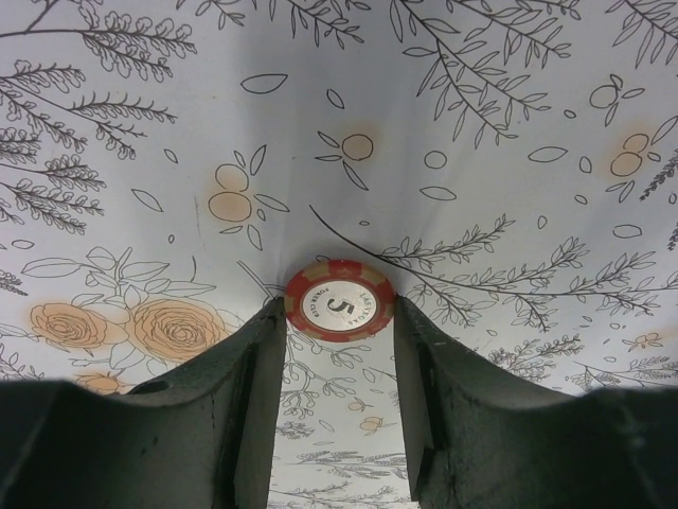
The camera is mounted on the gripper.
line length pixel 397,211 to pixel 23,194 (mm)	111
line length pixel 55,304 to pixel 254,193 (mm)	91
line length pixel 206,382 to pixel 57,221 (mm)	87
nearer of pixel 206,382 and pixel 57,221	pixel 206,382
pixel 397,211 depth from viewpoint (mm)	128
